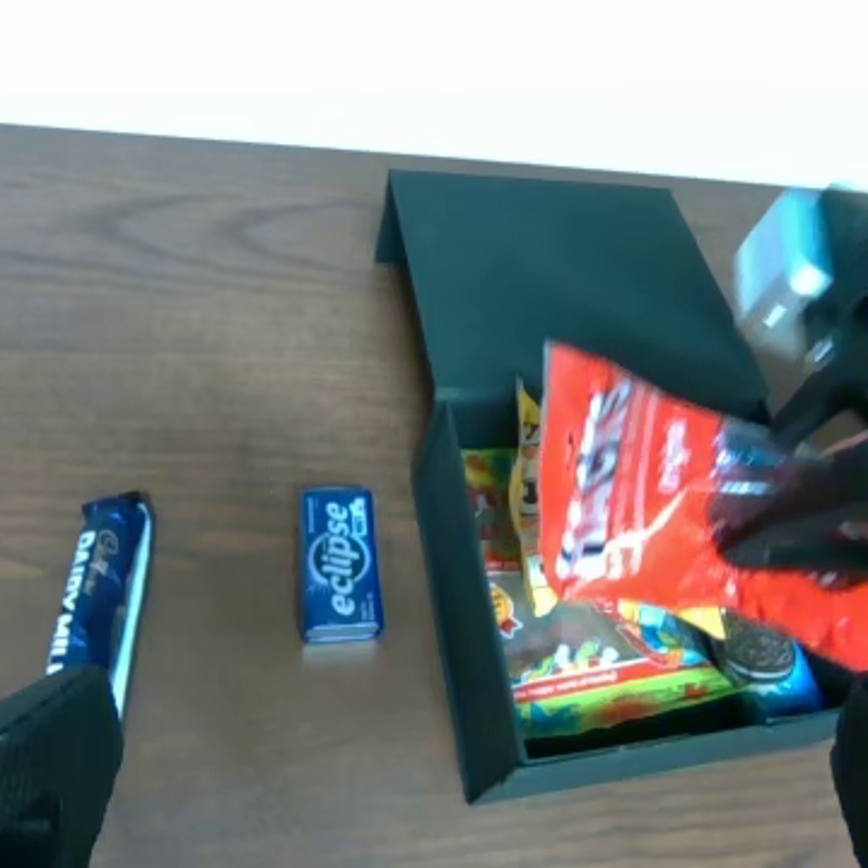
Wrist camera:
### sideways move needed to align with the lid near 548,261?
4.6 centimetres right

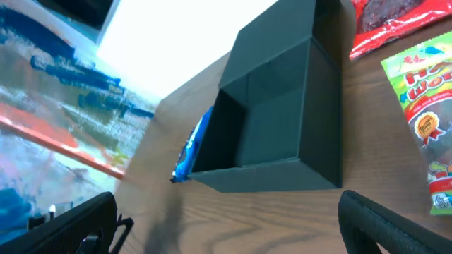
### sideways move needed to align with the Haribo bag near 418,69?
20.3 centimetres right

